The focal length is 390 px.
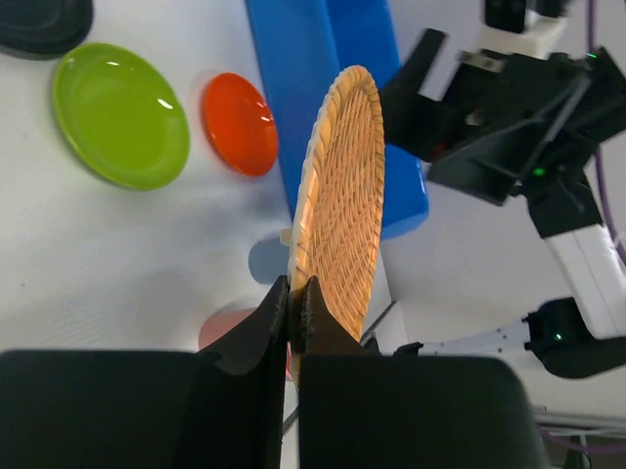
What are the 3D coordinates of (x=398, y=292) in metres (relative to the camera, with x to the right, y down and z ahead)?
(0.222, 0.141, 0.997)

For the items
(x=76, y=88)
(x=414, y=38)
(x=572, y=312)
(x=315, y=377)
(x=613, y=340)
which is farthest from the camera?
(x=414, y=38)

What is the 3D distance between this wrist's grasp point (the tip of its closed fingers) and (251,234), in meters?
0.413

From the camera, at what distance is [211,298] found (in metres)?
0.472

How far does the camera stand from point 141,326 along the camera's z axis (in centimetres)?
38.6

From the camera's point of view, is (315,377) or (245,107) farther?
(245,107)

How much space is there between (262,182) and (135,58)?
9.56 inches

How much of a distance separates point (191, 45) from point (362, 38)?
480mm

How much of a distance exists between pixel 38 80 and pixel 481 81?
38.8cm

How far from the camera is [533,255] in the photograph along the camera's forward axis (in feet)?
2.721

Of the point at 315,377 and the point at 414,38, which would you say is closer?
the point at 315,377

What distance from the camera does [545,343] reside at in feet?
1.671

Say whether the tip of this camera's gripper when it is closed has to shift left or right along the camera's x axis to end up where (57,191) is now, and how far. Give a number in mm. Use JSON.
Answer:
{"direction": "left", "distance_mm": 221}

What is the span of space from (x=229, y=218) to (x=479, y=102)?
333 mm

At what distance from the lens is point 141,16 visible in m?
0.445

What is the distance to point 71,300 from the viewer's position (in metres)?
0.333

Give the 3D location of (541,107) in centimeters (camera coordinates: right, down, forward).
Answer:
(15.3, -8.7, 25.5)

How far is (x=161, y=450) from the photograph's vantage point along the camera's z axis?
0.096 ft

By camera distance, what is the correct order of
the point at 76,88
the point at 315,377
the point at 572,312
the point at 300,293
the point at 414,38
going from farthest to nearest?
the point at 414,38 > the point at 572,312 > the point at 76,88 > the point at 300,293 > the point at 315,377

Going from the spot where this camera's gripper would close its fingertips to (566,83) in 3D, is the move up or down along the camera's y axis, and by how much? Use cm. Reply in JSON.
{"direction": "up", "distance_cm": 12.0}

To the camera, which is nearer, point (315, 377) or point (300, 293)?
point (315, 377)

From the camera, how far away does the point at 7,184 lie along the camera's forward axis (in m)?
0.305

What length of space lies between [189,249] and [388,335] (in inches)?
23.85

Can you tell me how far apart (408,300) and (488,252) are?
0.762 ft

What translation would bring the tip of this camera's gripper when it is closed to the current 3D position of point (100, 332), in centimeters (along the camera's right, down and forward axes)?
(-18.9, 7.0, 20.0)

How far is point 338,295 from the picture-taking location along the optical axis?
19.7 cm

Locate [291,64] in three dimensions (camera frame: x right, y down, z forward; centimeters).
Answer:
(-3.2, -26.5, 58.5)
